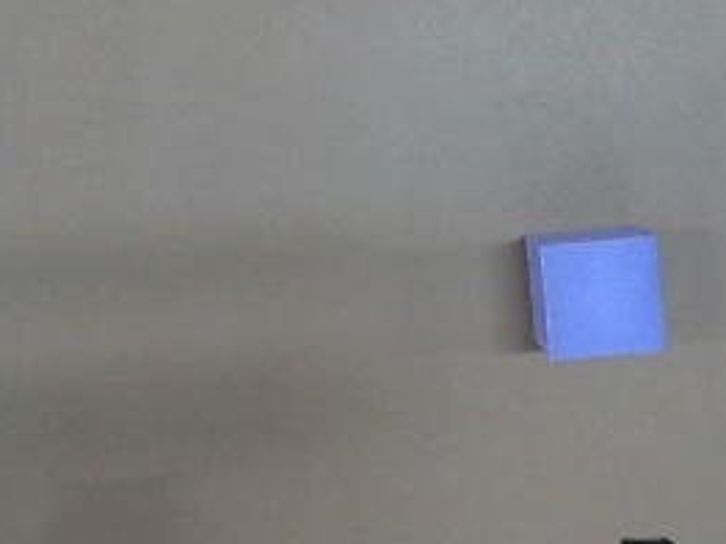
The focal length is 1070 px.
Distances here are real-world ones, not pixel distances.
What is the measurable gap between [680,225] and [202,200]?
10.60 inches

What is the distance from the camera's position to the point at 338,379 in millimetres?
616

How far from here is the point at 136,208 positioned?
60.5 centimetres

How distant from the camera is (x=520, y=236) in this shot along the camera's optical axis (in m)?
0.60

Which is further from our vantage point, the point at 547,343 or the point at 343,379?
the point at 343,379

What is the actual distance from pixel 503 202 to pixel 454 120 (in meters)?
0.05

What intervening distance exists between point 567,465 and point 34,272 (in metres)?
0.32

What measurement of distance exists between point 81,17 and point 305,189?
15.8cm

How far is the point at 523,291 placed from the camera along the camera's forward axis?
606 millimetres

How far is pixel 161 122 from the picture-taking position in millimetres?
598

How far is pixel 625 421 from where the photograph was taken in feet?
2.02

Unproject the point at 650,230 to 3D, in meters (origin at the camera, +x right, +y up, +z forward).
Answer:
(0.162, 0.024, 0.600)

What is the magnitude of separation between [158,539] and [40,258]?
6.91 inches

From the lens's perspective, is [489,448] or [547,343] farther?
[489,448]

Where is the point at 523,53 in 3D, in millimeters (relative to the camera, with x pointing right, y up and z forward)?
(90, 122, 588)

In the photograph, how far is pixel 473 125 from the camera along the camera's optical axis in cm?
59.4

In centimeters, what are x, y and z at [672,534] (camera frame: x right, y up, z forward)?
(17.7, -14.9, 62.3)

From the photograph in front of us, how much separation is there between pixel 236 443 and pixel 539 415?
17.4 cm

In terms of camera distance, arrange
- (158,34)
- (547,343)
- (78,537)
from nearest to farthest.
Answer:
(547,343) → (158,34) → (78,537)

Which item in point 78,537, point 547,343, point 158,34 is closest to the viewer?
point 547,343

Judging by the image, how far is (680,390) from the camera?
0.61m

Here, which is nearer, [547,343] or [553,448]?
[547,343]

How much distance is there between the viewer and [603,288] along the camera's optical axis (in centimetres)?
54.4
